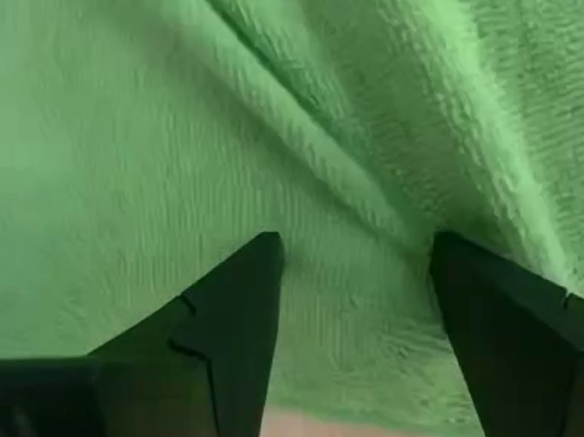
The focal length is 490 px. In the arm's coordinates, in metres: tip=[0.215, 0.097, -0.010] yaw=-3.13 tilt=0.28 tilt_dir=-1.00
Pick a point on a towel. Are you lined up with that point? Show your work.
Towel: pixel (364, 208)
Where the gripper would land: (372, 256)
Gap right in the image ≈ -0.002 m
Gap up in the image ≈ 0.012 m
Image right, in the arm's axes = (cos(yaw), sin(yaw)) = (cos(-3.13), sin(-3.13)) = (-1.000, -0.012)
Image up, in the arm's axes = (-sin(yaw), cos(yaw)) = (0.012, -1.000)
Move = gap right × image right + gap up × image up = -0.002 × (-1.000, -0.012) + 0.012 × (0.012, -1.000) = (0.002, -0.012) m
New position = tip + move = (0.215, 0.097) + (0.002, -0.012) = (0.217, 0.085) m
Length of the move = √(0.002² + (-0.012)²) = 0.012 m
Lined up (within 0.02 m)? 0.012 < 0.02, so yes
